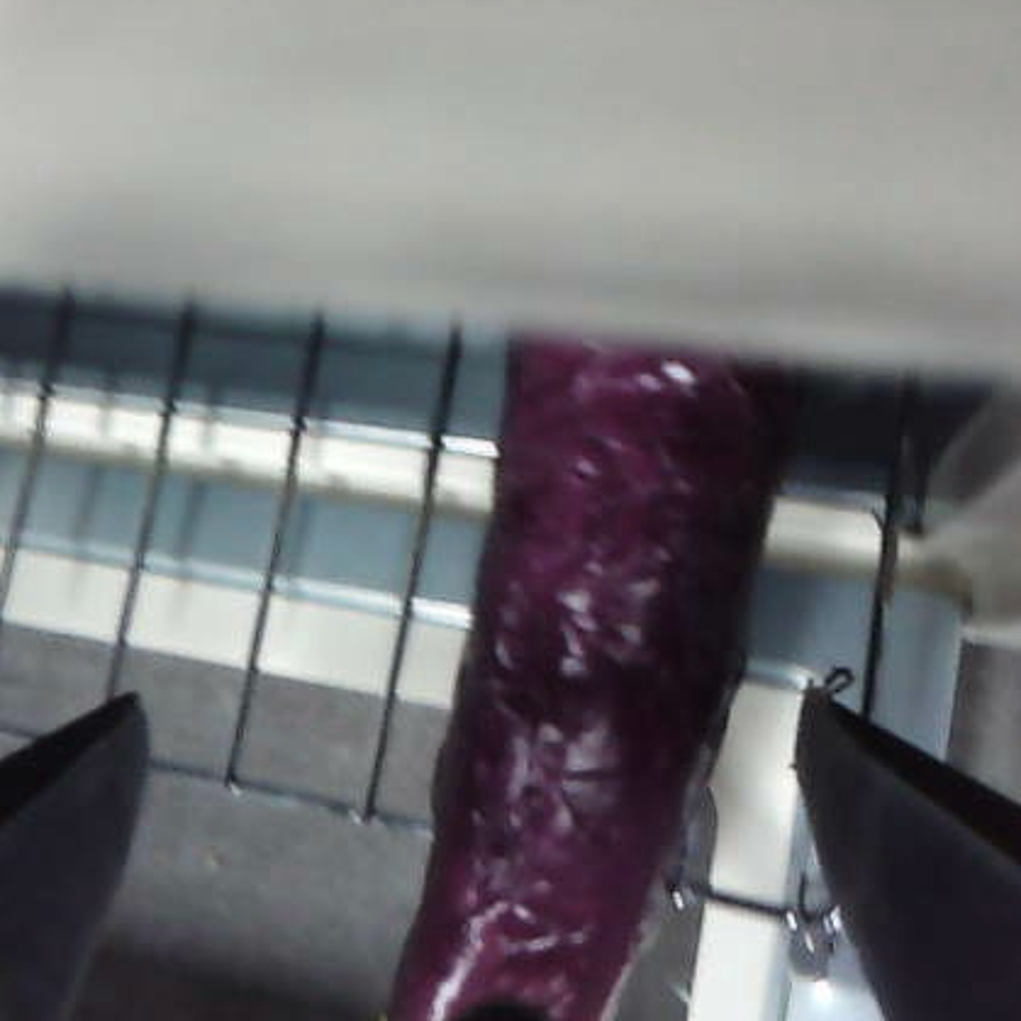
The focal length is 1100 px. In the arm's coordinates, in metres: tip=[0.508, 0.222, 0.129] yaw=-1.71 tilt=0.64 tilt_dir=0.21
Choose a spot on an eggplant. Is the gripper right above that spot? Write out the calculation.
Eggplant: at (598, 707)
Spot straight below the gripper: (484, 722)
Error right in the image ≈ 0.015 m
Error up in the image ≈ 0.001 m
Image right, in the arm's axes = (cos(yaw), sin(yaw)) = (cos(-1.71), sin(-1.71)) = (-0.139, -0.990)
Image up, in the arm's axes = (-sin(yaw), cos(yaw)) = (0.990, -0.139)
Move = error right × image right + error up × image up = 0.015 × (-0.139, -0.990) + 0.001 × (0.990, -0.139) = (-0.001, -0.015) m
Target = tip + move = (0.508, 0.222) + (-0.001, -0.015) = (0.507, 0.207) m
Distance to move = √((-0.001)² + (-0.015)²) = 0.015 m
Lined up (within 0.02 m)? 0.015 < 0.02, so yes
